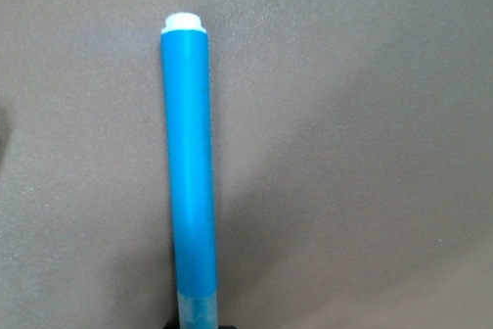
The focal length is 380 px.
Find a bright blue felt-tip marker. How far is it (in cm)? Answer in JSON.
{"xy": [185, 36], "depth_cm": 11.3}
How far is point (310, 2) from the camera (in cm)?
13.5
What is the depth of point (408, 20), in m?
0.140
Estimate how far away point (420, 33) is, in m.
0.142
